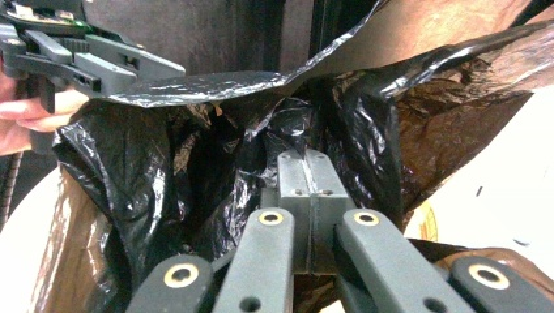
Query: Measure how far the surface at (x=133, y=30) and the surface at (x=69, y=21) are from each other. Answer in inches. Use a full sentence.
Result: In the real scene, the surface at (x=133, y=30) and the surface at (x=69, y=21) are separated by 37.6 inches, point to point.
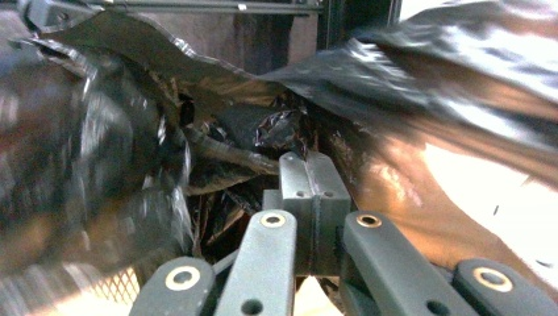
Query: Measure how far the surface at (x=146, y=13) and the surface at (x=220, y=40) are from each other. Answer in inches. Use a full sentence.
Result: In the real scene, the surface at (x=146, y=13) and the surface at (x=220, y=40) are separated by 11.9 inches, point to point.
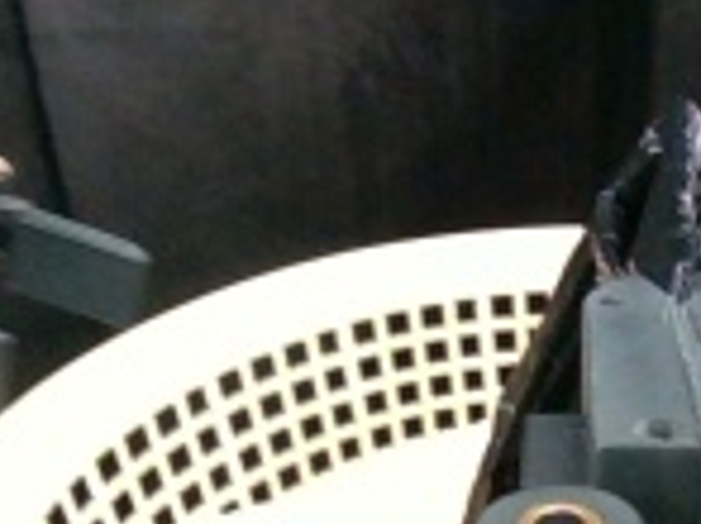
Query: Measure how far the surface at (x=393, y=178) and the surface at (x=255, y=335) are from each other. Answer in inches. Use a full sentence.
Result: In the real scene, the surface at (x=393, y=178) and the surface at (x=255, y=335) are separated by 42.4 inches, point to point.
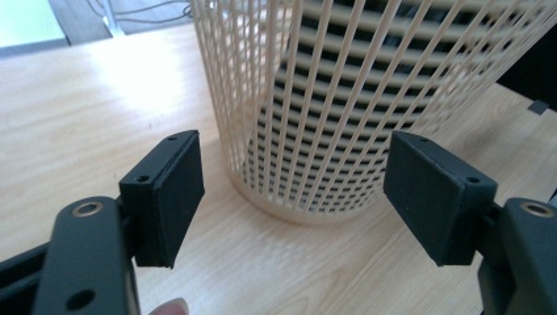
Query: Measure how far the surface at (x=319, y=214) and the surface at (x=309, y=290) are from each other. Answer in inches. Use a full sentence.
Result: In the real scene, the surface at (x=319, y=214) and the surface at (x=309, y=290) are separated by 2.5 inches, point to point.
